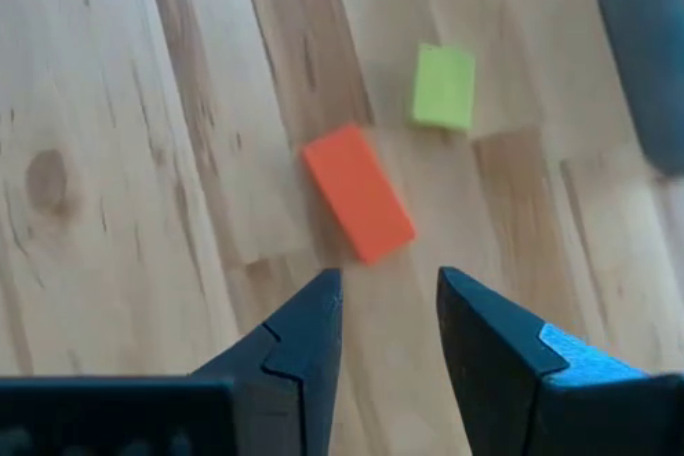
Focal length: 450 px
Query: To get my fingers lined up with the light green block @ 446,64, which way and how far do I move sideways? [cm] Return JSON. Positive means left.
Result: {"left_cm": -3}
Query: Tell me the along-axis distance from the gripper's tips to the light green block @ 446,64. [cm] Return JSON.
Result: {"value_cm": 13}
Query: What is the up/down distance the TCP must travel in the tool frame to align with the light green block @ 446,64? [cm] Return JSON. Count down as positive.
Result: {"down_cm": -5}
